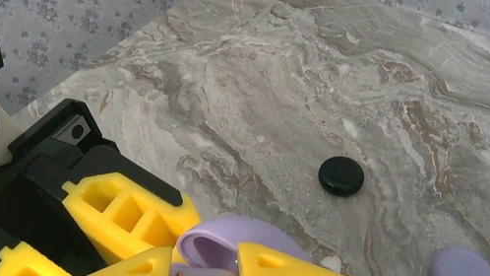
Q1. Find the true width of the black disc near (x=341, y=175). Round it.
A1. approx. 5 cm

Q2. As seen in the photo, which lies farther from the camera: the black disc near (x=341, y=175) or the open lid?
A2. the black disc

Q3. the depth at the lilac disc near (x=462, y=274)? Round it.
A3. approx. 34 cm

